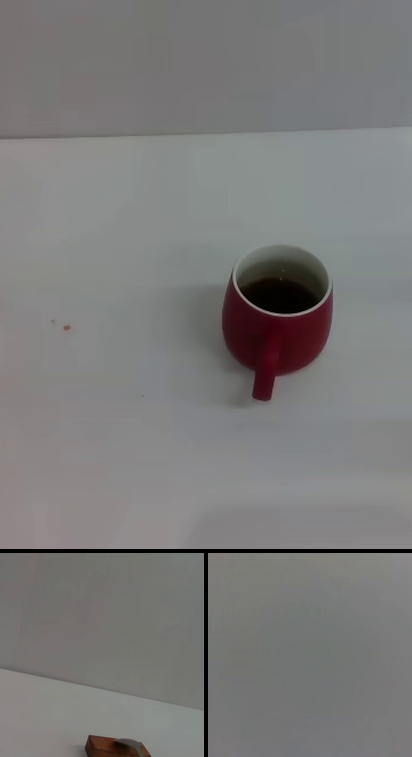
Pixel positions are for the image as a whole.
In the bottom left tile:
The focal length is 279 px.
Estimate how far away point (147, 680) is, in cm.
55.6
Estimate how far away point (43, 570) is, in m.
0.442
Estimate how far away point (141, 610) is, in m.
0.506
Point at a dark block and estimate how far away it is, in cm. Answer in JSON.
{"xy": [106, 752], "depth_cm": 26.1}
